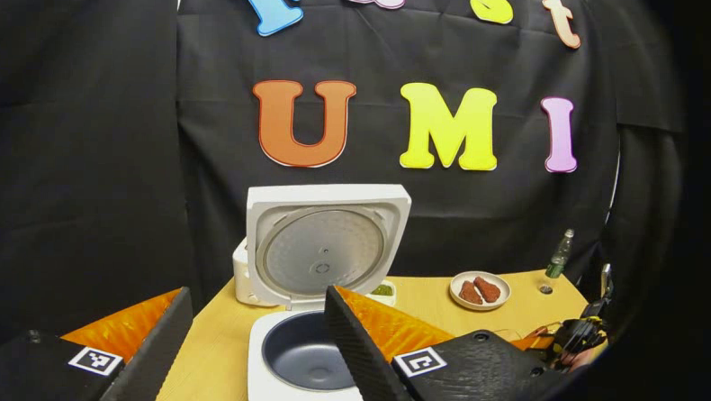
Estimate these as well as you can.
the surface at (391,71) observed depth (cm) = 81.2
the surface at (139,73) distance from lens (cm) = 57.8
the open rice cooker near (308,369) distance from viewpoint (cm) = 40.3
